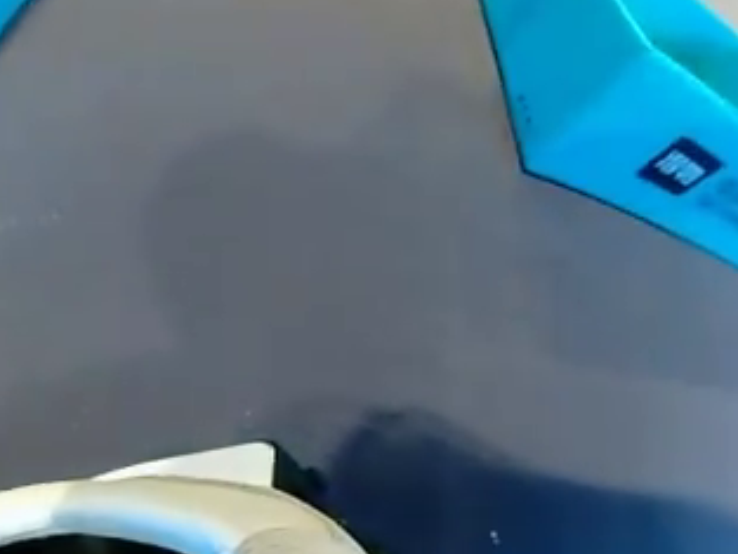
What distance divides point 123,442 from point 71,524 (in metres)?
0.119

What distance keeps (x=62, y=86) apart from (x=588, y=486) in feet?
1.367

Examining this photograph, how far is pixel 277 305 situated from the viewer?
24.4 cm

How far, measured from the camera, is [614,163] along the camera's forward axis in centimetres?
33.3

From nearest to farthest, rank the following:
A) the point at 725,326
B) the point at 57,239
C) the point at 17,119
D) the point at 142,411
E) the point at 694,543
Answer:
the point at 142,411 < the point at 57,239 < the point at 17,119 < the point at 694,543 < the point at 725,326

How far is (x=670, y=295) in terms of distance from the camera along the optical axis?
36.1 cm

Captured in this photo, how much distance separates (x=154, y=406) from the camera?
0.203 m

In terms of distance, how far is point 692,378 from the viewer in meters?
0.331

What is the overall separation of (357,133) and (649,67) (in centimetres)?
18.8

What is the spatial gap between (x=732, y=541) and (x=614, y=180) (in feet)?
1.007

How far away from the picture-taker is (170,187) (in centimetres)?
25.5

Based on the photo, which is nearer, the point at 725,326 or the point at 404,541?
the point at 404,541

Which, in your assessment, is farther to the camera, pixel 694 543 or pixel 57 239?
pixel 694 543

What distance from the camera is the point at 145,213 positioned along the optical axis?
244 mm

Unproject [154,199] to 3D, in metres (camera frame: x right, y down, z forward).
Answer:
(-0.113, -0.047, 0.249)

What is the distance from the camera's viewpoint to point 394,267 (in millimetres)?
276

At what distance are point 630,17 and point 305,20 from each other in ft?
0.768

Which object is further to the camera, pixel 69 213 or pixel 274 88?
pixel 274 88

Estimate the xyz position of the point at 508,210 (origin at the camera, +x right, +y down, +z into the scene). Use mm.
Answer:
(93, -48, 328)

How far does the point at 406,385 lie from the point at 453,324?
48 millimetres

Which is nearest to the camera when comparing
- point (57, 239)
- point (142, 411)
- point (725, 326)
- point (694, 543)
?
point (142, 411)

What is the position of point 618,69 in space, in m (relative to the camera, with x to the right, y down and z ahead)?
(0.148, -0.137, 0.261)

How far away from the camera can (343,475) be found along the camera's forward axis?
21.6 cm
